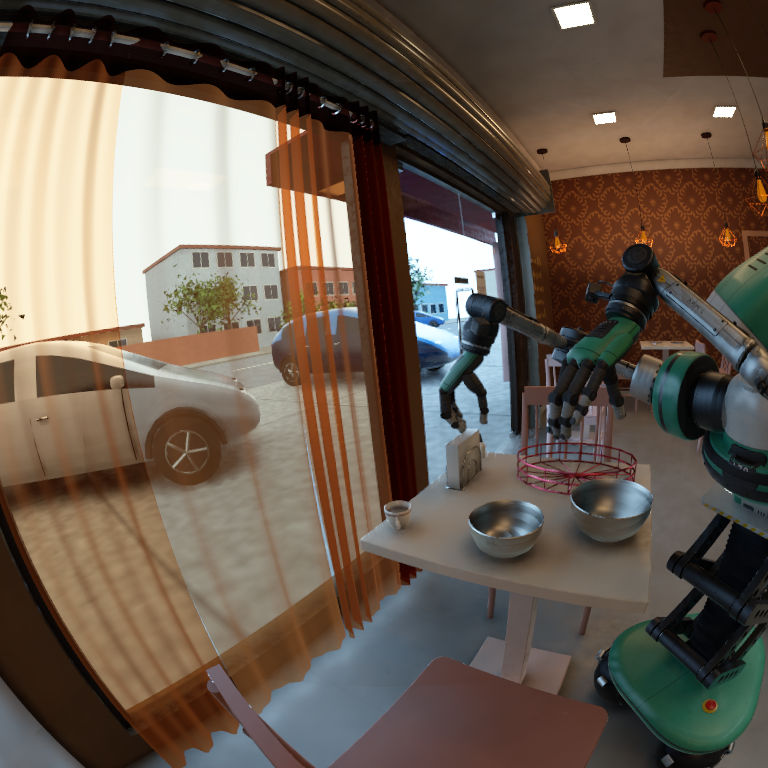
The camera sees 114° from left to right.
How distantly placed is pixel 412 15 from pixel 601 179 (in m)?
3.58

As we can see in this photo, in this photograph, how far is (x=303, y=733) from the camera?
856mm

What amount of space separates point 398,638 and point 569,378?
1.35m

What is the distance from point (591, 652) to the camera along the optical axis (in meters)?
1.03

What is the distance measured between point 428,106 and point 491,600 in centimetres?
208.1

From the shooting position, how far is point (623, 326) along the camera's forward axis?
1.347 ft

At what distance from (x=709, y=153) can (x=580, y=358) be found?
5.05 meters

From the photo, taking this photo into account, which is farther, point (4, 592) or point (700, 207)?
point (700, 207)

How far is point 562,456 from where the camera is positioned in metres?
2.87

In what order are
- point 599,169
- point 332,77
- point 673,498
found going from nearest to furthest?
point 332,77
point 673,498
point 599,169

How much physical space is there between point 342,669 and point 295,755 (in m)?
0.93

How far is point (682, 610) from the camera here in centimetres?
63.5

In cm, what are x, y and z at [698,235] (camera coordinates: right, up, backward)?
(380.1, 179.5, -331.7)

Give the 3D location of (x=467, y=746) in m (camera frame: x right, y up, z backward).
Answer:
(0.156, -0.678, -0.481)

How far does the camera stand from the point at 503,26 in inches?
60.38

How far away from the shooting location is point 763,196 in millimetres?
1229

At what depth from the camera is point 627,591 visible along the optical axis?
0.49 metres

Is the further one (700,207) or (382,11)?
(700,207)

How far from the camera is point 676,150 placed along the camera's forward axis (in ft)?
9.64

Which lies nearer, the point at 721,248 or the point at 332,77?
the point at 332,77

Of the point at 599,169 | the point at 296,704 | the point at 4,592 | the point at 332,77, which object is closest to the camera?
the point at 4,592

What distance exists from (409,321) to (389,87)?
1.07 m

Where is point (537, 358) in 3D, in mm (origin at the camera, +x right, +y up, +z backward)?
(1491, 248, -3535)
